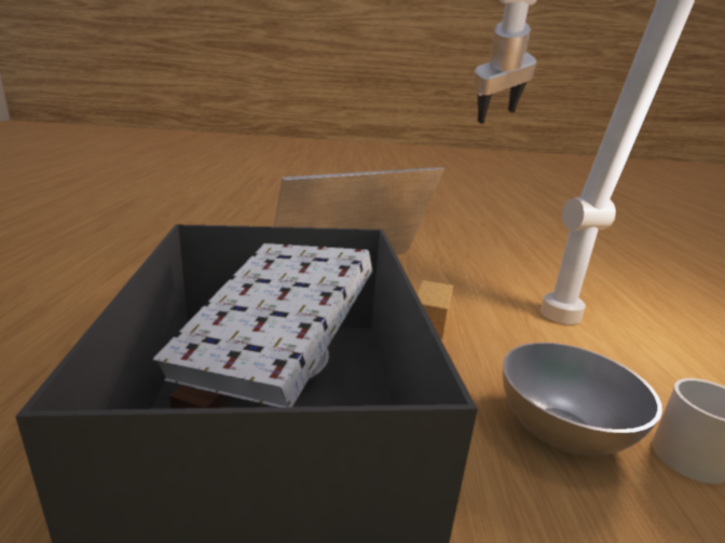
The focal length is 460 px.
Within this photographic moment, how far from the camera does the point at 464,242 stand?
118.4cm

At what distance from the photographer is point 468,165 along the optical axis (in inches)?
91.25

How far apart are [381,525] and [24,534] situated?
30.7 centimetres

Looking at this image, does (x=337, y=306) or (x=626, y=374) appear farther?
(x=626, y=374)

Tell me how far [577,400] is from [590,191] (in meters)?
0.331

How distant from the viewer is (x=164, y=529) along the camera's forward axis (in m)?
0.330

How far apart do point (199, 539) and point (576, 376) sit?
0.484 meters

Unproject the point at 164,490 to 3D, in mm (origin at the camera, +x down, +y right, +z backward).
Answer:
(154, -140, -315)

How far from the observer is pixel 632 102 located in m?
0.653

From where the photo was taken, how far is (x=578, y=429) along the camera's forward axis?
46.4cm

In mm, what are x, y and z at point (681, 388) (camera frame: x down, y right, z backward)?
(133, 362, -535)

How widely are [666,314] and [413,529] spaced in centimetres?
75.0

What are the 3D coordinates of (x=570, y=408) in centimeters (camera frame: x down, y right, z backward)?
(17.4, 26.2, -58.8)

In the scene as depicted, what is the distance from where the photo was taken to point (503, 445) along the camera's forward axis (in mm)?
526

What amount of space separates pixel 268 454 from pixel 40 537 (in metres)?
0.243

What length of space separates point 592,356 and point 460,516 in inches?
11.17

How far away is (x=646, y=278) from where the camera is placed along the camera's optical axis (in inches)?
40.99

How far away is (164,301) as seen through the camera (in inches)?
22.64

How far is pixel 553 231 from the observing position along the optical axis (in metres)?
1.338
